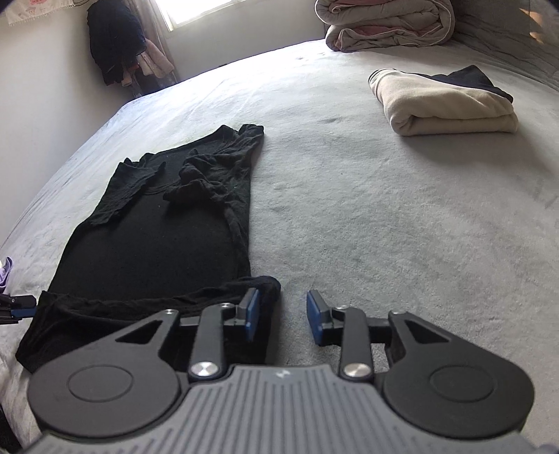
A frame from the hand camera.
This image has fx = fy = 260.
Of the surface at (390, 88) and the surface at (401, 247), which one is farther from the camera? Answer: The surface at (390, 88)
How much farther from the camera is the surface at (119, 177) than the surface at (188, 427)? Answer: 392 mm
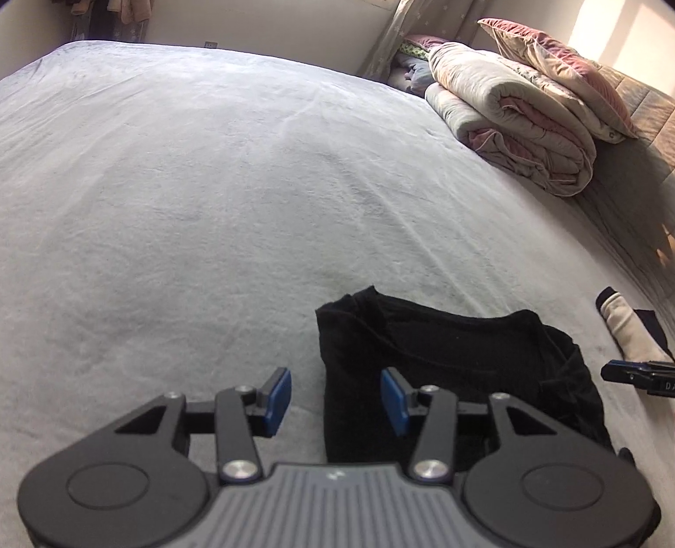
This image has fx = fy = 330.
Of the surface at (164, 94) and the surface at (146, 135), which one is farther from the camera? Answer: The surface at (164, 94)
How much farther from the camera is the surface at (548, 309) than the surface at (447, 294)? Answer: 61 mm
